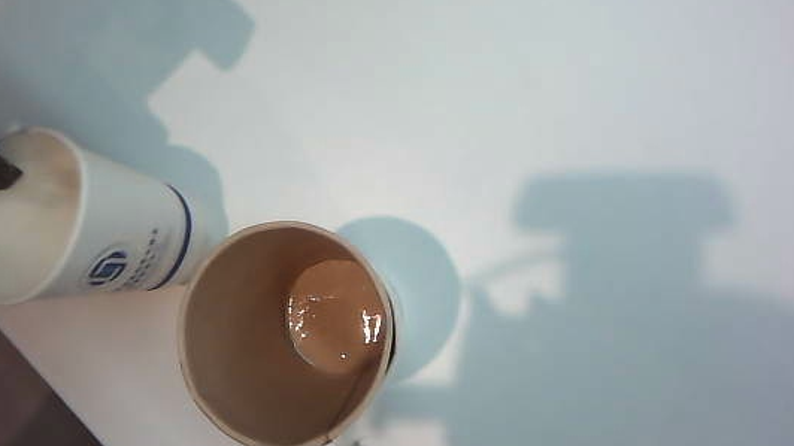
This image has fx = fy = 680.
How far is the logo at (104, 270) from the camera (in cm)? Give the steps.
Real size ≈ 1.9 cm
Opposite edges: (91, 284), (124, 251)
Size in the image = √((124 - 91)² + (284 - 251)²) = 47 px
Distance from the camera = focal length × real size / size in the image = 680 × 1.9 / 47 = 27.5 cm
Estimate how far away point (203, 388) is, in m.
0.227
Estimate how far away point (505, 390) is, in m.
0.315
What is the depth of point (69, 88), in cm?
39.1
